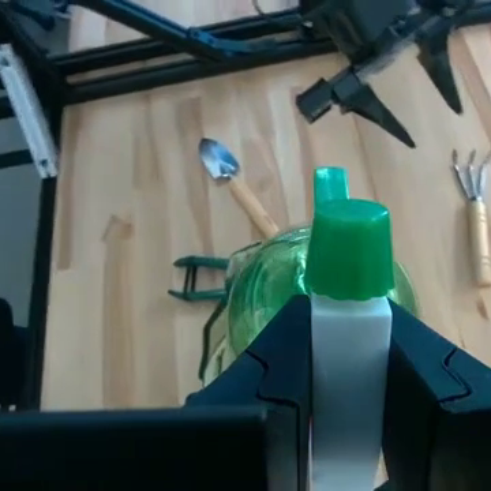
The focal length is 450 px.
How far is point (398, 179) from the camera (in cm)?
49.7
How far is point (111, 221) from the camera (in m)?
0.510
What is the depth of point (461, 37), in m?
0.569
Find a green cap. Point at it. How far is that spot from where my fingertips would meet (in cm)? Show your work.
Where the fingertips would meet: at (346, 317), depth: about 10.9 cm
Green cap: at (349, 261), depth: about 8.2 cm
Forward = object depth - fingertip depth = 8.2 - 10.9 = -2.7 cm
Right of the fingertips: about -0.2 cm
Down from the fingertips: about -1.5 cm
Distance = sqrt(forward^2 + right^2 + down^2) = sqrt((-2.7)^2 + (-0.2)^2 + (-1.5)^2) = 3.1 cm
